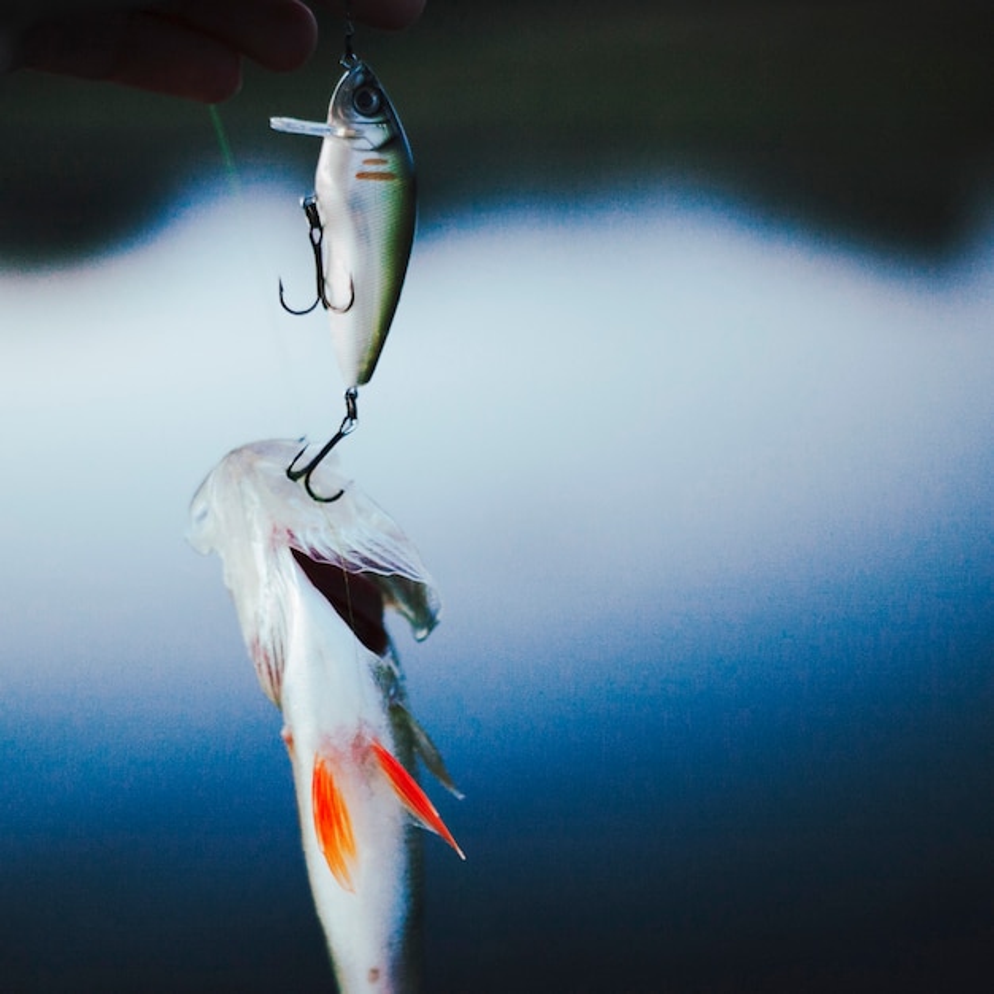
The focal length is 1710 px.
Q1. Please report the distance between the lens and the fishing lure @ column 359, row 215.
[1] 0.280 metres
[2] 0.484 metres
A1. [1]

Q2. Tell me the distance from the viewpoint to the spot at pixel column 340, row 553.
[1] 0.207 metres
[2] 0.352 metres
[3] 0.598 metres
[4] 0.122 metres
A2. [2]

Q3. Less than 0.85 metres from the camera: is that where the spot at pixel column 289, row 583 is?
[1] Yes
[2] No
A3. [1]

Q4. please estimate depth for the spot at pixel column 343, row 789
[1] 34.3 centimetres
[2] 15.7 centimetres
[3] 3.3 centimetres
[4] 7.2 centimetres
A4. [1]

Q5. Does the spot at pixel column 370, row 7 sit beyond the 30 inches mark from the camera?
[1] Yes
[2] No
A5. [2]

